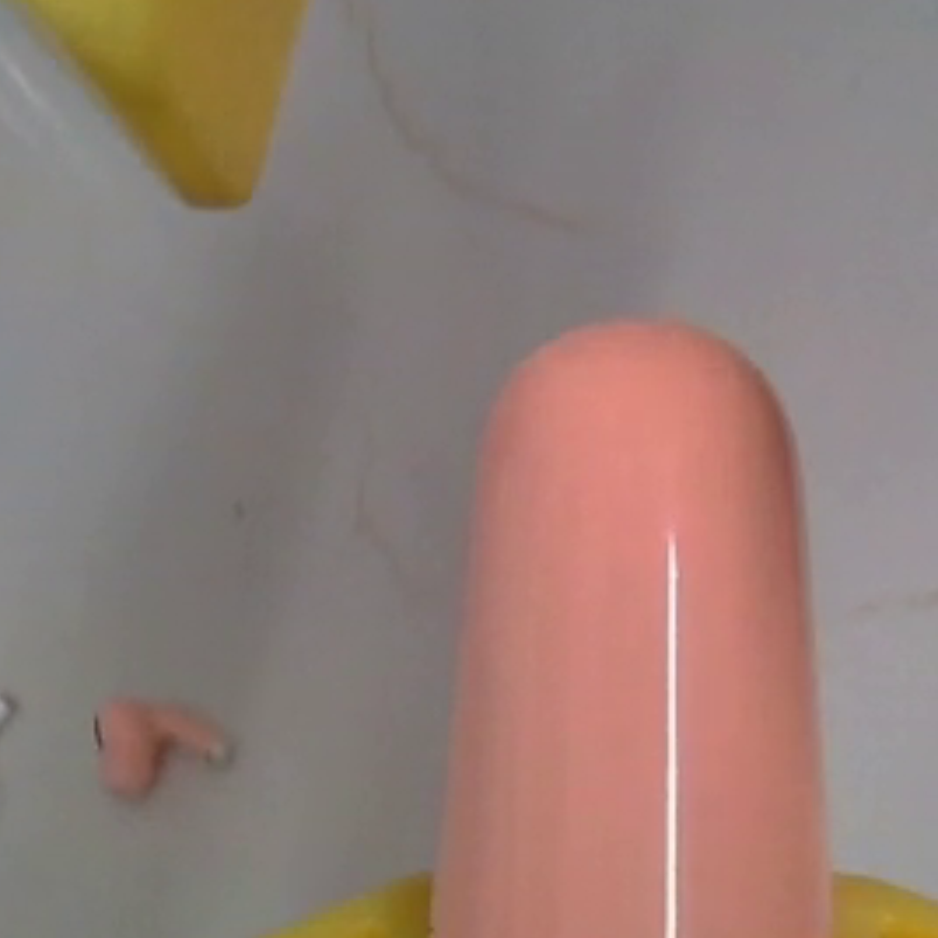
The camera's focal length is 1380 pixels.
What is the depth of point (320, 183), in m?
0.427
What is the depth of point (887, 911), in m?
0.081
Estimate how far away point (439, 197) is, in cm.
40.9
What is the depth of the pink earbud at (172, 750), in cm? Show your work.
True span ≈ 2.9 cm
Endpoints: (99, 750), (229, 750)
Apparent span = 229 - 99 = 130 px
Depth = focal length * true span / apparent span = 1380 * 2.9 / 130 = 30.8 cm
